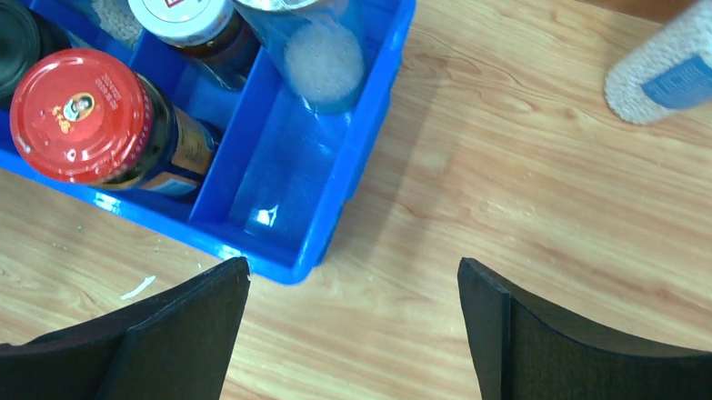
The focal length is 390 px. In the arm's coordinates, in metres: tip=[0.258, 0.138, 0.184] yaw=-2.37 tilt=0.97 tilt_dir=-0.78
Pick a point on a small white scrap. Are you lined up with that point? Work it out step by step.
Small white scrap: at (150, 279)
Spot straight below the gripper: (367, 261)
Offset right in the picture ≈ -0.180 m
Offset up in the picture ≈ -0.016 m
Picture right, in the arm's axes = (cos(yaw), sin(yaw)) = (cos(-2.37), sin(-2.37)) = (-0.717, -0.697)
Picture up, in the arm's axes = (-sin(yaw), cos(yaw)) = (0.697, -0.717)
Move = offset right × picture right + offset up × picture up = -0.180 × (-0.717, -0.697) + (-0.016) × (0.697, -0.717) = (0.118, 0.137) m
Goal = tip + move = (0.258, 0.138) + (0.118, 0.137) = (0.376, 0.275) m
Distance to move = √(0.118² + 0.137²) = 0.181 m
Lined up (within 0.02 m)? 0.181 ≥ 0.02, so no
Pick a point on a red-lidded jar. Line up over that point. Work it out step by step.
Red-lidded jar: at (102, 132)
Spot straight below the gripper: (367, 261)
Offset right in the picture ≈ -0.120 m
Offset up in the picture ≈ 0.062 m
Picture right, in the arm's axes = (cos(yaw), sin(yaw)) = (cos(-2.37), sin(-2.37)) = (-0.717, -0.697)
Picture up, in the arm's axes = (-sin(yaw), cos(yaw)) = (0.697, -0.717)
Move = offset right × picture right + offset up × picture up = -0.120 × (-0.717, -0.697) + 0.062 × (0.697, -0.717) = (0.129, 0.039) m
Goal = tip + move = (0.258, 0.138) + (0.129, 0.039) = (0.387, 0.177) m
Distance to move = √(0.129² + 0.039²) = 0.135 m
Lined up before moving (within 0.02 m)? 0.135 ≥ 0.02, so no
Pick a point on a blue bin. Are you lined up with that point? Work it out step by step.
Blue bin: at (262, 215)
Spot straight below the gripper: (367, 261)
Offset right in the picture ≈ -0.085 m
Offset up in the picture ≈ 0.037 m
Picture right, in the arm's axes = (cos(yaw), sin(yaw)) = (cos(-2.37), sin(-2.37)) = (-0.717, -0.697)
Picture up, in the arm's axes = (-sin(yaw), cos(yaw)) = (0.697, -0.717)
Move = offset right × picture right + offset up × picture up = -0.085 × (-0.717, -0.697) + 0.037 × (0.697, -0.717) = (0.087, 0.033) m
Goal = tip + move = (0.258, 0.138) + (0.087, 0.033) = (0.345, 0.171) m
Distance to move = √(0.087² + 0.033²) = 0.093 m
Lined up (within 0.02 m)? 0.093 ≥ 0.02, so no
